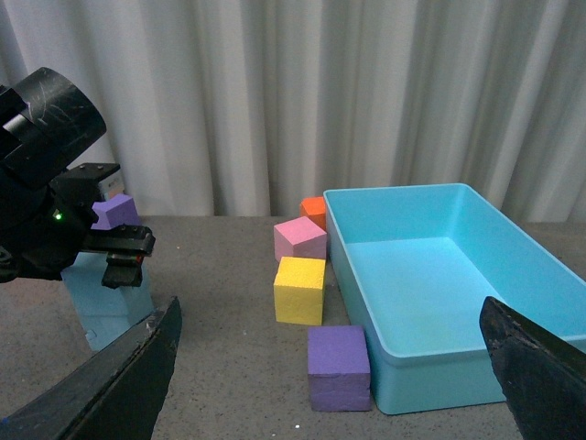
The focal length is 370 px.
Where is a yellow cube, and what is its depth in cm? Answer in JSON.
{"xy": [299, 280], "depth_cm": 44.1}
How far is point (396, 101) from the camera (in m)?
0.610
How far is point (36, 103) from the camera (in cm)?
23.6
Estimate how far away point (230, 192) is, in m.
0.721
